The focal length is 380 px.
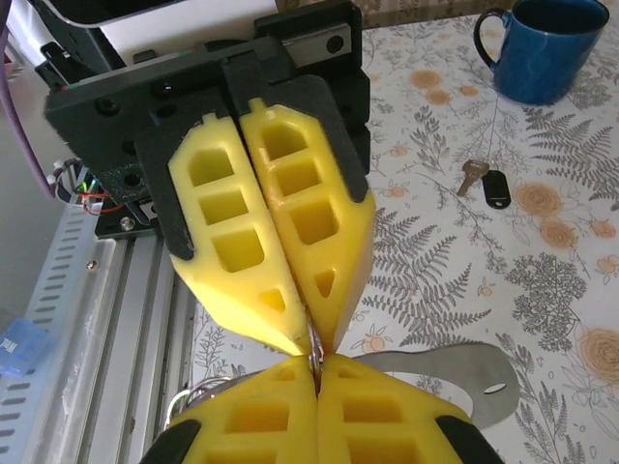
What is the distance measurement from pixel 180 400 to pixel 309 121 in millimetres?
264

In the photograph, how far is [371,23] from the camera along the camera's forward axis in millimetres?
636

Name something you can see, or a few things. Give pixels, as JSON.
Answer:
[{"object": "ring", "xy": [311, 360]}]

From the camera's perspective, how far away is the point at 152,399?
28.3cm

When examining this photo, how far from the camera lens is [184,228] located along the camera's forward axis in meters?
0.09

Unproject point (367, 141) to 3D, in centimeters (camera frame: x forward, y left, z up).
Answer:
(15.4, -2.2, 3.7)

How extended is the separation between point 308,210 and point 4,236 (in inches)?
17.06

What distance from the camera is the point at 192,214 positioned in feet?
0.30

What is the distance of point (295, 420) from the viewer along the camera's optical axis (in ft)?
0.21

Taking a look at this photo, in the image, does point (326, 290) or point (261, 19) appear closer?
point (326, 290)

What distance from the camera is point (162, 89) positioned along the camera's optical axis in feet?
0.35

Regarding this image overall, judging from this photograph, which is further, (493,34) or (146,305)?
(493,34)

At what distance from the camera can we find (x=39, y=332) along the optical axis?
0.986ft

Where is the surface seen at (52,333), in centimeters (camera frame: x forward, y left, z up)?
(31.9, 22.2, -8.7)

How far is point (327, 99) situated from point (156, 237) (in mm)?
315

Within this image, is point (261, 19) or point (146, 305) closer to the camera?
point (261, 19)

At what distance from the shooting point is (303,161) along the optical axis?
0.10 m

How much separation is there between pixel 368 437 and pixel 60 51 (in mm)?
334
